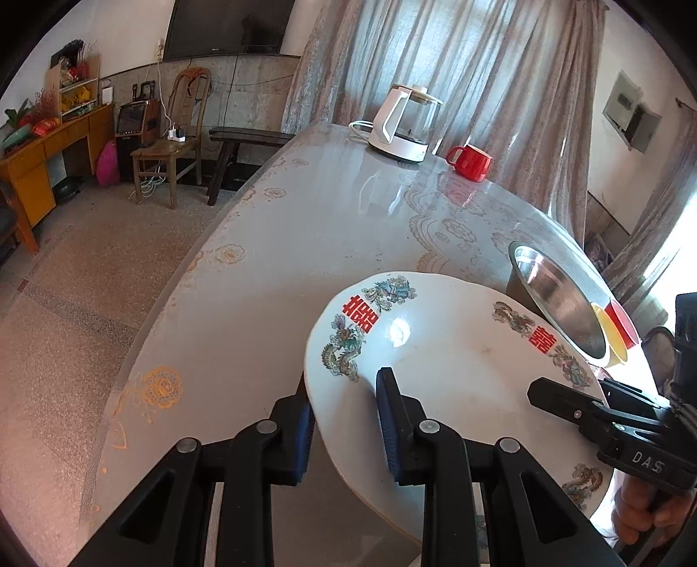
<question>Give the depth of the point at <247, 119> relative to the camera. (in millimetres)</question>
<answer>Depth: 1490mm.</answer>
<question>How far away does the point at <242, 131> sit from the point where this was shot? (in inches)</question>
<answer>It's 57in away.</answer>
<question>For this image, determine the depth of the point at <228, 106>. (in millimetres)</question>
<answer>The point at <228, 106> sits about 1390mm away.</answer>
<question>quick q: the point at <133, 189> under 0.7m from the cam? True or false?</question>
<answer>False.</answer>
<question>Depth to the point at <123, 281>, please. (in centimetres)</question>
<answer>Depth: 101cm.</answer>
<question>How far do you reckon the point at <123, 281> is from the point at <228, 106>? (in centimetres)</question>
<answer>~139cm</answer>
